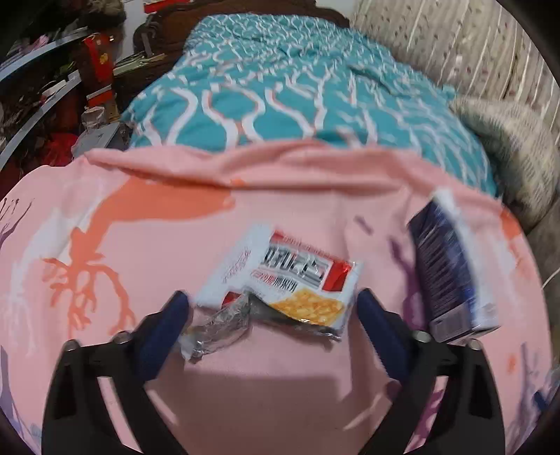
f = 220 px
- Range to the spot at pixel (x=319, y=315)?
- The camera is 11 cm from the spot at pixel (x=319, y=315).
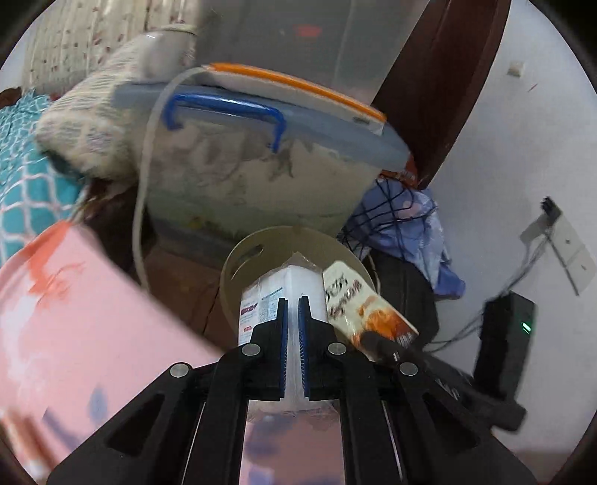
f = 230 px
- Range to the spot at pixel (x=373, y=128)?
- The camera is 21 cm from the spot at pixel (x=373, y=128).
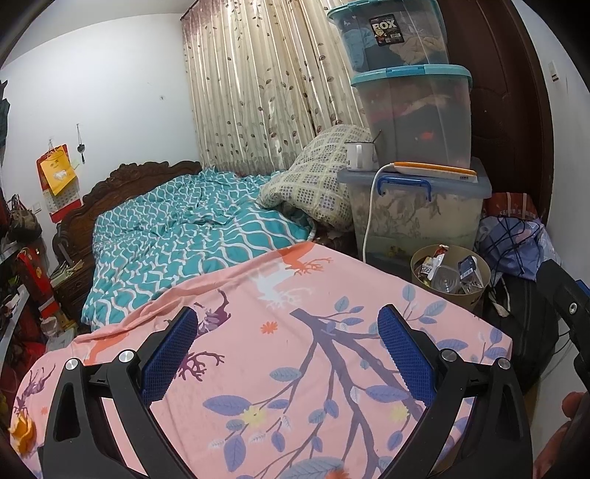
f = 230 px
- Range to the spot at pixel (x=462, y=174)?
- The camera is 42 cm from the spot at pixel (x=462, y=174).
